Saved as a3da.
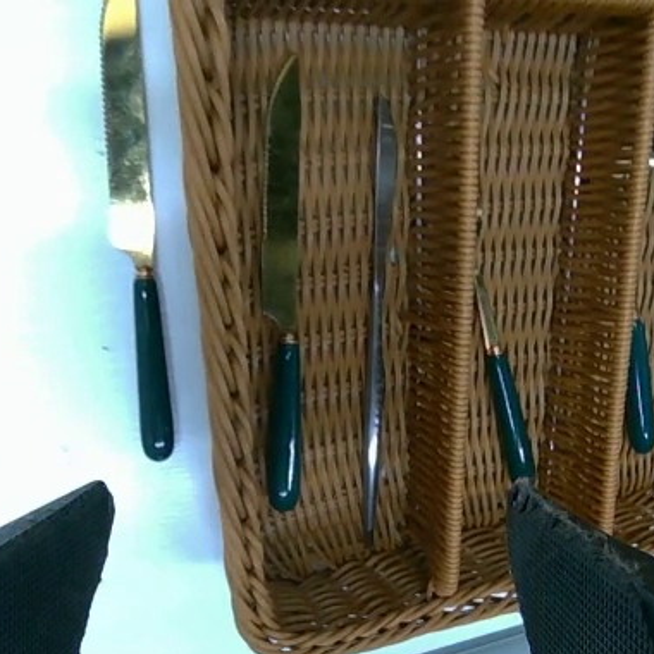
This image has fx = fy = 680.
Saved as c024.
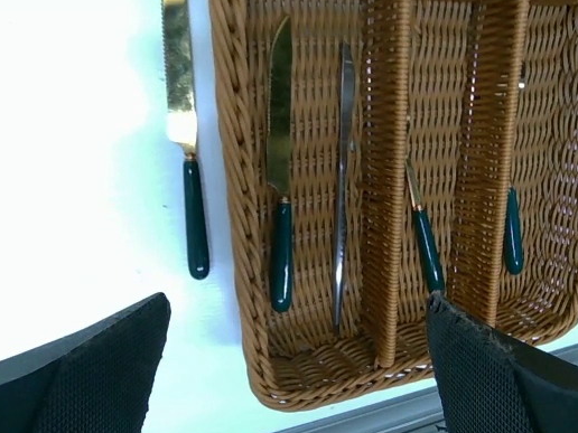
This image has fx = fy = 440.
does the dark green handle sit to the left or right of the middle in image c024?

Left

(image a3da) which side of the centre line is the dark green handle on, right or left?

Left

